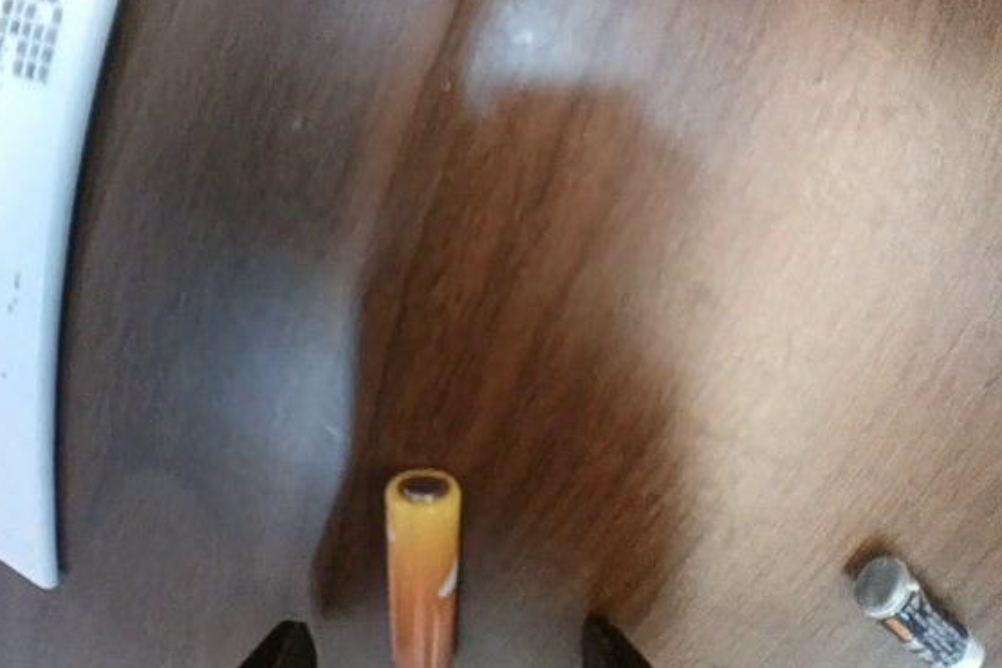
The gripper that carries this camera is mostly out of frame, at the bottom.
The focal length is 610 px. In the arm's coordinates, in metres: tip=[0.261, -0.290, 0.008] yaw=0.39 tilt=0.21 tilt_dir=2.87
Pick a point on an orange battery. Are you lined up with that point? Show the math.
Orange battery: pixel (425, 602)
Where the gripper would land: (446, 654)
Gap right in the picture ≈ -0.003 m
Gap up in the picture ≈ 0.015 m
Picture right, in the arm's axes = (cos(yaw), sin(yaw)) = (cos(0.39), sin(0.39)) = (0.925, 0.380)
Picture up, in the arm's axes = (-sin(yaw), cos(yaw)) = (-0.380, 0.925)
Move = gap right × picture right + gap up × picture up = -0.003 × (0.925, 0.380) + 0.015 × (-0.380, 0.925) = (-0.008, 0.013) m
Target = tip + move = (0.261, -0.290) + (-0.008, 0.013) = (0.253, -0.277) m
Length of the move = √((-0.008)² + 0.013²) = 0.015 m
Lined up (within 0.02 m)? 0.015 < 0.02, so yes
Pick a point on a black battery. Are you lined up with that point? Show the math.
Black battery: pixel (918, 612)
Where the gripper would land: (446, 654)
Gap right in the picture ≈ 0.079 m
Gap up in the picture ≈ 0.014 m
Picture right, in the arm's axes = (cos(yaw), sin(yaw)) = (cos(0.39), sin(0.39)) = (0.925, 0.380)
Picture up, in the arm's axes = (-sin(yaw), cos(yaw)) = (-0.380, 0.925)
Move = gap right × picture right + gap up × picture up = 0.079 × (0.925, 0.380) + 0.014 × (-0.380, 0.925) = (0.068, 0.043) m
Target = tip + move = (0.261, -0.290) + (0.068, 0.043) = (0.329, -0.247) m
Length of the move = √(0.068² + 0.043²) = 0.080 m
Lined up (within 0.02 m)? 0.080 ≥ 0.02, so no
